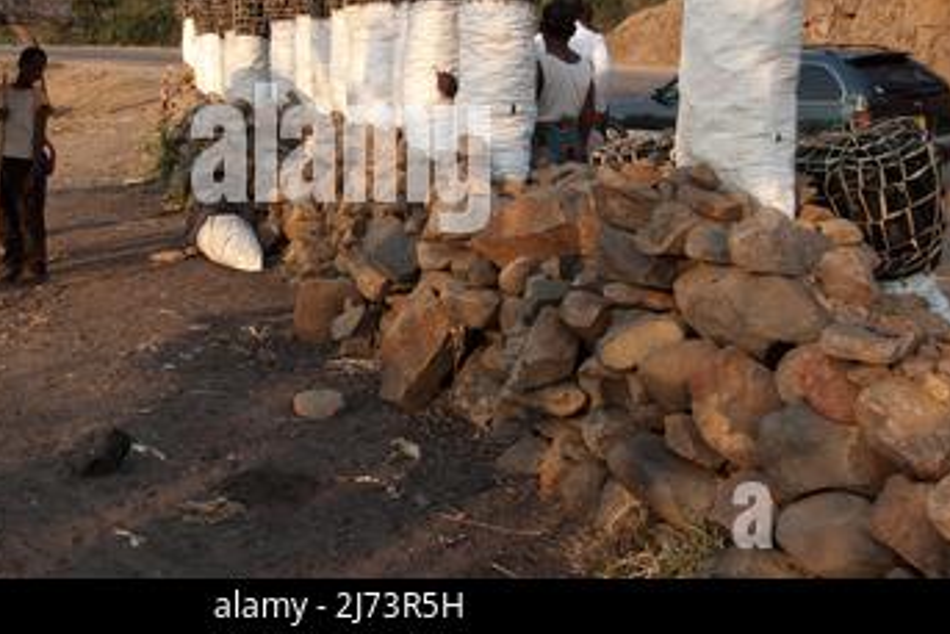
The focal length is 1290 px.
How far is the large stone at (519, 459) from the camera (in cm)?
527.3
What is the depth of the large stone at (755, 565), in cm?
388.1
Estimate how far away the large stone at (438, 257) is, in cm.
646.1
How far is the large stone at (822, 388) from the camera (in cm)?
396.1
